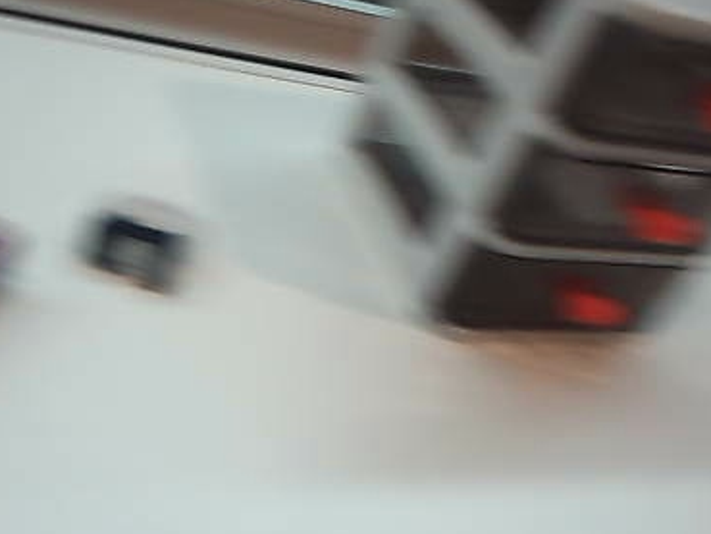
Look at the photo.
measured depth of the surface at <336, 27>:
65.7 centimeters
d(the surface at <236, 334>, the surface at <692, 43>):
19.6 centimeters
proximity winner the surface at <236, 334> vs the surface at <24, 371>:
the surface at <24, 371>
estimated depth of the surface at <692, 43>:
31.5 centimeters
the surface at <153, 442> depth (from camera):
28.4 centimeters
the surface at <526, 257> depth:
36.7 centimeters
